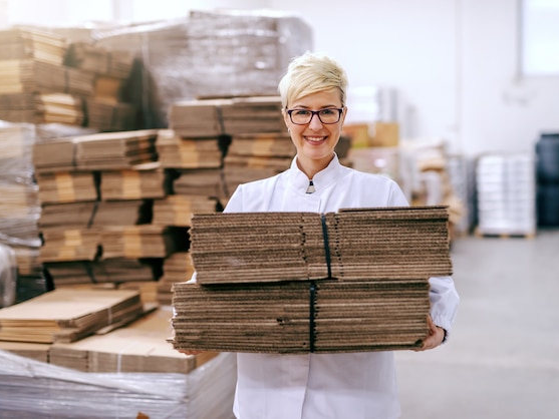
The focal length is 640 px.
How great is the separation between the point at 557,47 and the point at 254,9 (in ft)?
21.0

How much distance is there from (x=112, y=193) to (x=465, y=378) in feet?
10.0

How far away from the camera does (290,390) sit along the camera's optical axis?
2.03 m

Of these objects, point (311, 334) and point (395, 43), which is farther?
point (395, 43)

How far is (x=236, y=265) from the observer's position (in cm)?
182

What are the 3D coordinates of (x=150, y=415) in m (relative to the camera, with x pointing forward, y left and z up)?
(3.42, 0.70, -1.11)

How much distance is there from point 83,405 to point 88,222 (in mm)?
1552

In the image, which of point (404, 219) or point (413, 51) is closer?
point (404, 219)

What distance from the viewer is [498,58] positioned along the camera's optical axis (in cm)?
1351

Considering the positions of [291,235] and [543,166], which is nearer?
[291,235]

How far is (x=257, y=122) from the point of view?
4.36 meters

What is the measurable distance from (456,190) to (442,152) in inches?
35.3

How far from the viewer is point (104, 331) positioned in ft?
12.4

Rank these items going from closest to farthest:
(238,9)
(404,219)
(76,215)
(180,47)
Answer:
(404,219), (76,215), (180,47), (238,9)

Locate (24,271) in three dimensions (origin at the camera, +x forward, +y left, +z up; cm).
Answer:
(466, 186, -45)

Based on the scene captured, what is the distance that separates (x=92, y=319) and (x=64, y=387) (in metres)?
0.42

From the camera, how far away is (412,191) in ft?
34.8

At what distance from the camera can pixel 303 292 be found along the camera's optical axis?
1840 millimetres

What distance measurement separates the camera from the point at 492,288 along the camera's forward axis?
793 centimetres

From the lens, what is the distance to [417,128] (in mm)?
14065

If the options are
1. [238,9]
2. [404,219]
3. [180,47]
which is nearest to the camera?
[404,219]

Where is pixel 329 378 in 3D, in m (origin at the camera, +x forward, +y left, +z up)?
(2.04, -0.16, -0.54)

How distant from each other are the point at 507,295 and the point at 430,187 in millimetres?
3470
